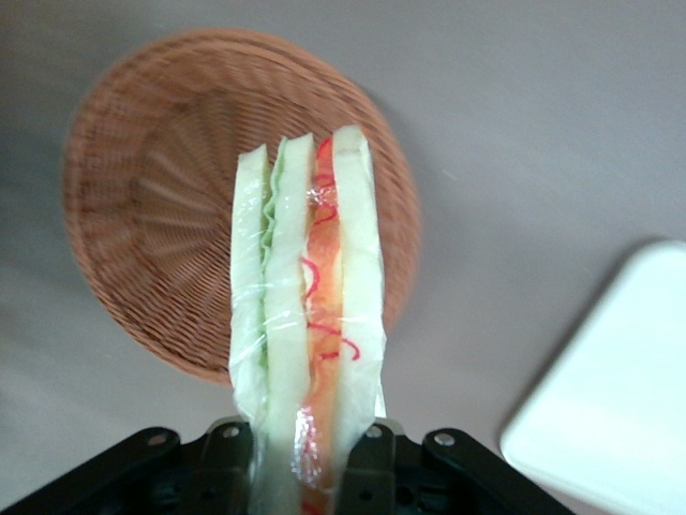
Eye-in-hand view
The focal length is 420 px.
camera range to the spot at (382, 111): 0.336 meters
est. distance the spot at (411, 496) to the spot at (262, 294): 0.068 meters
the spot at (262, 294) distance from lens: 0.125 meters
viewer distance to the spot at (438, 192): 0.352 meters
